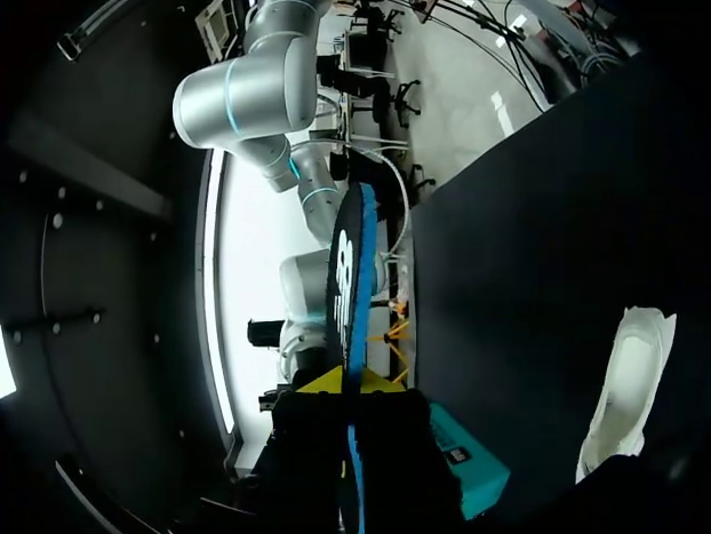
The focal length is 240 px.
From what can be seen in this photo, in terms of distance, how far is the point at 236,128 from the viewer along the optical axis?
0.740ft

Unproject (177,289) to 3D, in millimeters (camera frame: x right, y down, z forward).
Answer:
(-2274, 273, 2475)

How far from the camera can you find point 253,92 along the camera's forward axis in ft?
0.638

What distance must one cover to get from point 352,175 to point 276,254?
1.586 m

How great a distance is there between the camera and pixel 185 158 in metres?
2.521

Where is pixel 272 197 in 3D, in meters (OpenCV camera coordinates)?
(-1.105, -0.940, 3.012)

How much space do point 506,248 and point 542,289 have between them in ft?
0.398

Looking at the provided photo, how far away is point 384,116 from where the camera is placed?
249.2 centimetres

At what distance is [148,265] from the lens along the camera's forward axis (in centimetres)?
223.2

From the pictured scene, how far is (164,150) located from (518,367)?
3.927m

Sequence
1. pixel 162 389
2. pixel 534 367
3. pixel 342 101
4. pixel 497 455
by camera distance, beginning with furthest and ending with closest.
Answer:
pixel 342 101, pixel 162 389, pixel 497 455, pixel 534 367

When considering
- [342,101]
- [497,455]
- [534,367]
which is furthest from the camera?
[342,101]

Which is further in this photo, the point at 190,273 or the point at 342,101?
the point at 342,101

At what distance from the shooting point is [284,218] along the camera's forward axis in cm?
302.5

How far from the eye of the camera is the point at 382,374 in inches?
126.93

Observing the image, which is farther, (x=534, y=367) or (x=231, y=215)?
(x=231, y=215)

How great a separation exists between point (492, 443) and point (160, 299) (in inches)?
138.30

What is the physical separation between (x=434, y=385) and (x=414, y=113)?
2852 millimetres

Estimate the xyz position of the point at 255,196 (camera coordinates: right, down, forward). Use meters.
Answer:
(-1.352, -0.970, 2.986)

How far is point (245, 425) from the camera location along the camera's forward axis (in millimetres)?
2883

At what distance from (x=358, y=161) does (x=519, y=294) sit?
1.912 metres

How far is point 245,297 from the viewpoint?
2.959 meters
